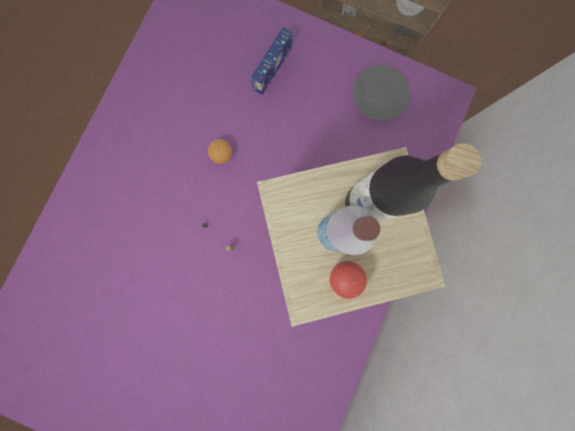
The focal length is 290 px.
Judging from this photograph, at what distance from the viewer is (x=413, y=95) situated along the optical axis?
1016 millimetres

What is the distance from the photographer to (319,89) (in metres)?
1.009

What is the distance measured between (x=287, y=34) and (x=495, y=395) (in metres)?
1.089

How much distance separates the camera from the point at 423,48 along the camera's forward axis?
6.245 ft

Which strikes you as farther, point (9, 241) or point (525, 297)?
point (9, 241)

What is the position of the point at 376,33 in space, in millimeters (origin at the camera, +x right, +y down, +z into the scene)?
(492, -1001, 1594)

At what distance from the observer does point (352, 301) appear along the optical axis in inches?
21.23

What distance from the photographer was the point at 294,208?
1.805 ft

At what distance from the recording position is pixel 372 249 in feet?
1.798

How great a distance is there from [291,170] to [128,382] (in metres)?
0.858

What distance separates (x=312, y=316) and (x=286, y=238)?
0.498 feet

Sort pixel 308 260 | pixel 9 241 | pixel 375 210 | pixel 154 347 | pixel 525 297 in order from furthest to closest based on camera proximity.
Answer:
pixel 9 241, pixel 154 347, pixel 525 297, pixel 308 260, pixel 375 210

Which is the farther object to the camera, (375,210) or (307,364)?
(307,364)

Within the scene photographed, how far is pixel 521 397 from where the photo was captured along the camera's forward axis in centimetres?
52.9

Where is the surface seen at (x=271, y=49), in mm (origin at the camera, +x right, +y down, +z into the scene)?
(-50, -530, 926)

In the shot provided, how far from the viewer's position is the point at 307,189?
1.818 feet

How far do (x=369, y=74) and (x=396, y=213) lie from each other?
2.662 feet

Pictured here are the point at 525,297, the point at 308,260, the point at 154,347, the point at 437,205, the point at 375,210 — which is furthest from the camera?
the point at 437,205

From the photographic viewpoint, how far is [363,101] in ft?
3.283

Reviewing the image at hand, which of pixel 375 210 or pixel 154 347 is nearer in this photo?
pixel 375 210

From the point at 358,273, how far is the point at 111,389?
911 millimetres

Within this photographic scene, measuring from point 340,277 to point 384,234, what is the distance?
132 millimetres

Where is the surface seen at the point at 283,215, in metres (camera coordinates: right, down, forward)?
(-0.008, 0.001, 0.549)
